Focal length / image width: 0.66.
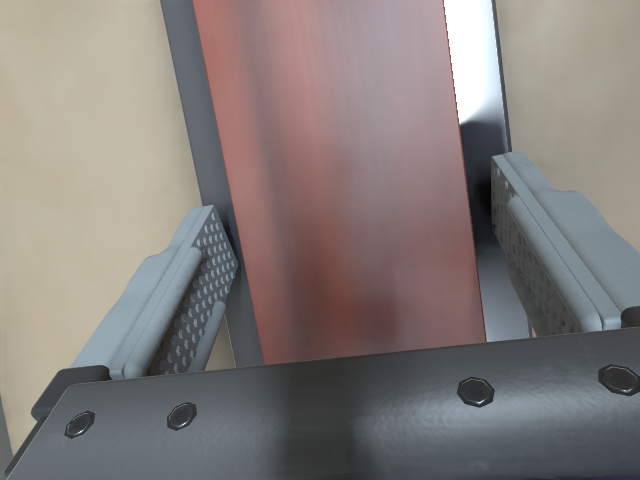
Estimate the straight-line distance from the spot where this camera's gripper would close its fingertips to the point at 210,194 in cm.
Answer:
5.9

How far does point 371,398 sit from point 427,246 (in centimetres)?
9.0

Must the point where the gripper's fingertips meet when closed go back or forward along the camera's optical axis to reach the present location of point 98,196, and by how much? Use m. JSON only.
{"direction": "forward", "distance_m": 0.039}

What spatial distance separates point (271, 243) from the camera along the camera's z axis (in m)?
0.152

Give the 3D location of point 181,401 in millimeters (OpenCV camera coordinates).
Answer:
(-22, 26, 68)

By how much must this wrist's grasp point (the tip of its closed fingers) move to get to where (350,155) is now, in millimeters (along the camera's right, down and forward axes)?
(-1, -19, -10)

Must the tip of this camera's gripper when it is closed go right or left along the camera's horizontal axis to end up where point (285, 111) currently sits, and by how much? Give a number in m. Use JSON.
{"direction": "left", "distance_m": 0.023}

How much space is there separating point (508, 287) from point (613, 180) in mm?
56

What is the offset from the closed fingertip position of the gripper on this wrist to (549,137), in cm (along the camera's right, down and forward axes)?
(7.4, -3.0, 0.7)

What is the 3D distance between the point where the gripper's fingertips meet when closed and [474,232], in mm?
46

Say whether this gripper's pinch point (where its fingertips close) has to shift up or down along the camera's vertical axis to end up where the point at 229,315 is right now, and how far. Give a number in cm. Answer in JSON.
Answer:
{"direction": "down", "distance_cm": 4.0}

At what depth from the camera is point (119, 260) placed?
19.5 cm

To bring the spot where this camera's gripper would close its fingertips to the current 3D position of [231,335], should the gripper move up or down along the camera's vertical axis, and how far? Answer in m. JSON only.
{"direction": "down", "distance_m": 0.049}

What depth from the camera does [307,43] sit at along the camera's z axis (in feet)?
0.457

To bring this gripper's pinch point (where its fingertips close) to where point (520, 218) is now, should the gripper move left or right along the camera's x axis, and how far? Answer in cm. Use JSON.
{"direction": "right", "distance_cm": 3.9}

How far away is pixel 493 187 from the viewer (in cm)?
13.7

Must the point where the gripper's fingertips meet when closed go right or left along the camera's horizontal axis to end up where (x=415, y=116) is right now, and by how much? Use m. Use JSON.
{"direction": "right", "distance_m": 0.019}

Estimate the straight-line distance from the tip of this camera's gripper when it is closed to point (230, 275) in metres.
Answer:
0.050

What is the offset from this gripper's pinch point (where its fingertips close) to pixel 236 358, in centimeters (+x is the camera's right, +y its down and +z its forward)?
(-4.7, 5.9, 2.8)

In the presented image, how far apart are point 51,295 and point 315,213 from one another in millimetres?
143
